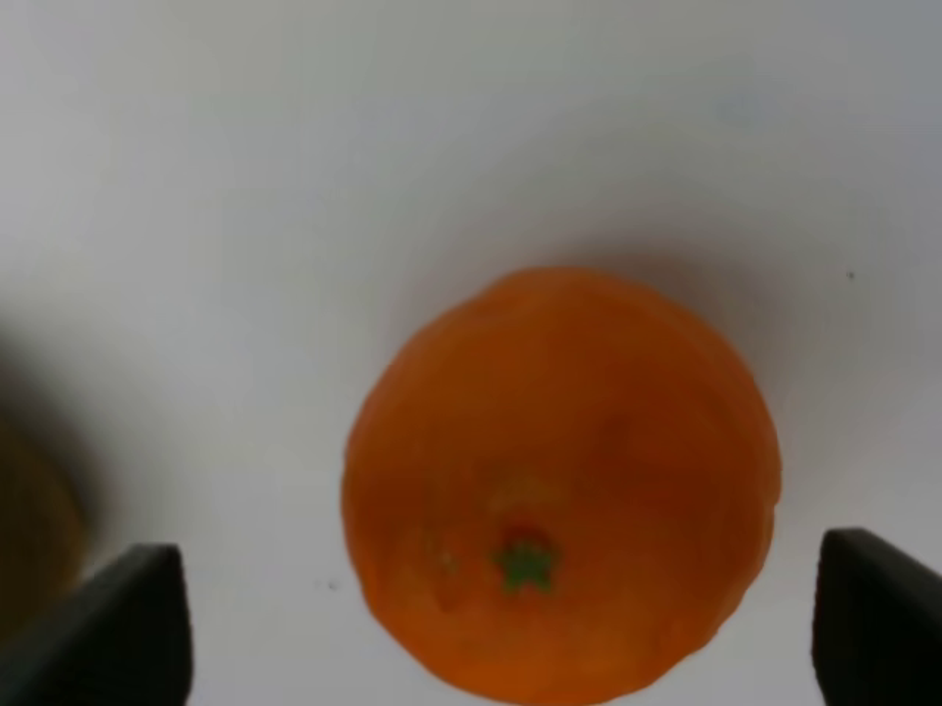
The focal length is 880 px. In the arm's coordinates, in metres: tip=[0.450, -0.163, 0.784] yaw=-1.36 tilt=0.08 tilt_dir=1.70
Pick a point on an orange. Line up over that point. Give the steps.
Orange: pixel (562, 478)
Spot straight below the gripper: (505, 546)
Error right in the picture ≈ 0.008 m
Error up in the picture ≈ 0.008 m
Picture right, in the arm's axes = (cos(yaw), sin(yaw)) = (cos(-1.36), sin(-1.36)) = (0.209, -0.978)
Picture up, in the arm's axes = (-sin(yaw), cos(yaw)) = (0.978, 0.209)
Move = error right * picture right + error up * picture up = 0.008 * (0.209, -0.978) + 0.008 * (0.978, 0.209) = (0.009, -0.006) m
Goal = tip + move = (0.450, -0.163) + (0.009, -0.006) = (0.459, -0.169) m
Length of the move = sqrt(0.009^2 + (-0.006)^2) = 0.011 m
Lined up before moving (within 0.02 m)? 0.011 < 0.02, so yes
